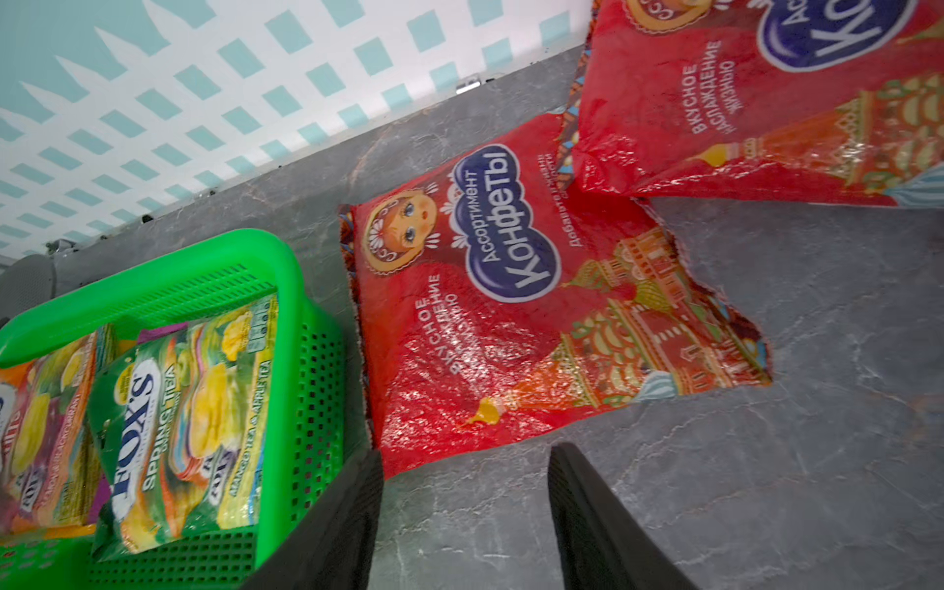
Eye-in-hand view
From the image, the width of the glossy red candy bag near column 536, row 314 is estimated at 21.8 centimeters.
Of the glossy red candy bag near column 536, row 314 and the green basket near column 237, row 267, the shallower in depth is the glossy red candy bag.
